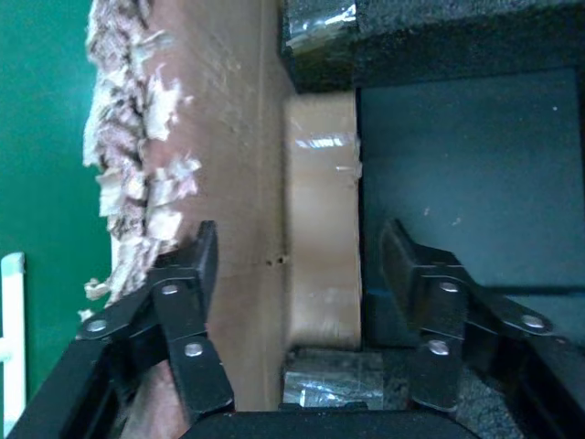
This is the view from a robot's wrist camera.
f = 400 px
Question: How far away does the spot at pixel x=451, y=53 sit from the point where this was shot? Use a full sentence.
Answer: The spot at pixel x=451, y=53 sits 28.9 centimetres from the camera.

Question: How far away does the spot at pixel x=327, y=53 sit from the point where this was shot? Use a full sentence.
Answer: The spot at pixel x=327, y=53 sits 29.0 centimetres from the camera.

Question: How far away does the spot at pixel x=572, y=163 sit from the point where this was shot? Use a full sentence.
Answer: The spot at pixel x=572, y=163 sits 31.9 centimetres from the camera.

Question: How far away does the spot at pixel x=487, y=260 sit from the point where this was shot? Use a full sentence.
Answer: The spot at pixel x=487, y=260 sits 33.0 centimetres from the camera.

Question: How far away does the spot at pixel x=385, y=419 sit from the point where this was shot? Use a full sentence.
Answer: The spot at pixel x=385, y=419 sits 7.2 centimetres from the camera.

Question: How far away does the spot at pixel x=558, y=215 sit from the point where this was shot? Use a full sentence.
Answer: The spot at pixel x=558, y=215 sits 32.1 centimetres from the camera.

